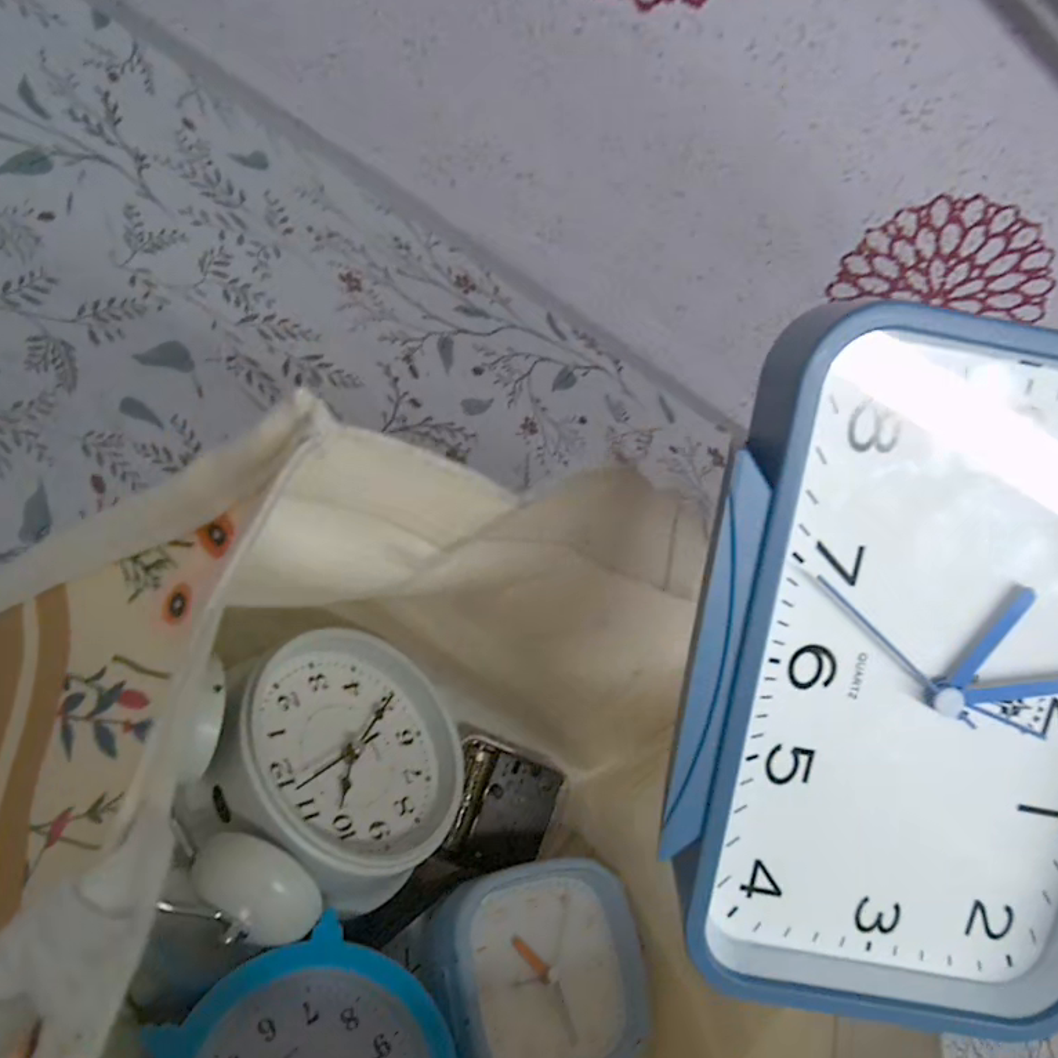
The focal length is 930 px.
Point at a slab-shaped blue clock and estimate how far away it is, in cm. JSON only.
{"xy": [949, 666], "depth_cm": 18.2}
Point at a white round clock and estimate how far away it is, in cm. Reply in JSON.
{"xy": [333, 775], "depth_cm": 36.7}
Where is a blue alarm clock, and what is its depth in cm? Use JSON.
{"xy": [314, 1046], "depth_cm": 33.7}
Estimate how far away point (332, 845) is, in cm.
34.9
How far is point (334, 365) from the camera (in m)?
0.543
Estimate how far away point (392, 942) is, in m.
0.403
